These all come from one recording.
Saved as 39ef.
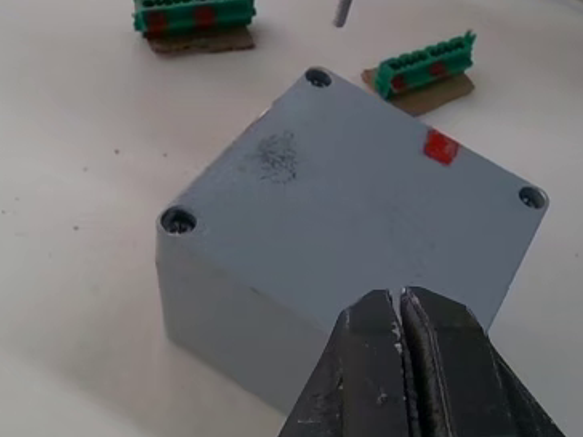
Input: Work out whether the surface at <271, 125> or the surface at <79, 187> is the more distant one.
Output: surface at <79, 187>
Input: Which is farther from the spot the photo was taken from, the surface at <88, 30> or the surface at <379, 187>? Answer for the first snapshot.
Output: surface at <88, 30>
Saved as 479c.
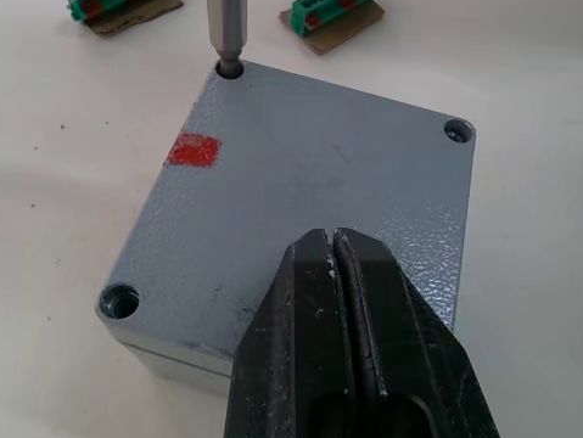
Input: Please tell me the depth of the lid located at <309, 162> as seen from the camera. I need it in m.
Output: 0.115
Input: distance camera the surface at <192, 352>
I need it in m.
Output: 0.095
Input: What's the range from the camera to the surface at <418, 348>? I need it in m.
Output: 0.064
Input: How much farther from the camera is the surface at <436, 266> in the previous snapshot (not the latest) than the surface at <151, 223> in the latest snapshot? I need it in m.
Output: 0.041
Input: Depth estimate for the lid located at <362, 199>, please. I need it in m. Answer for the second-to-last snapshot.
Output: 0.153
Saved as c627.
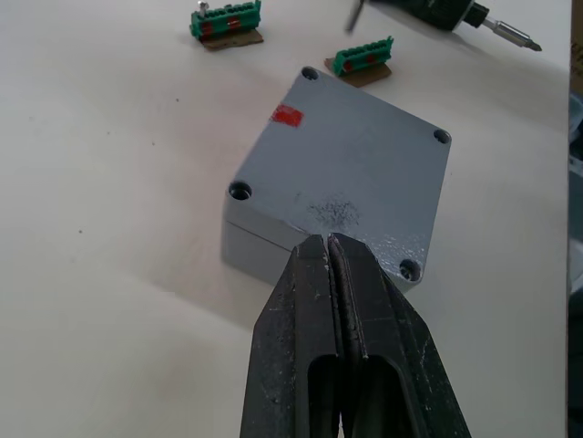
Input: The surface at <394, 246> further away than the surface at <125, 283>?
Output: Nope.
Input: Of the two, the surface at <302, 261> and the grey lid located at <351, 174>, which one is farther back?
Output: grey lid located at <351, 174>
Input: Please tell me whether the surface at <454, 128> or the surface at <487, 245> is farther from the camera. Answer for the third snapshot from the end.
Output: surface at <454, 128>
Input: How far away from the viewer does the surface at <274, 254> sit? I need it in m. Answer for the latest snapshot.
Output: 0.137
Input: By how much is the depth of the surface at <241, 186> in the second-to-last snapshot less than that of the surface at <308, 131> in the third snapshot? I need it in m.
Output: 0.027
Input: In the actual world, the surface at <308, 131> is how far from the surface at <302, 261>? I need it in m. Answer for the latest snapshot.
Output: 0.074
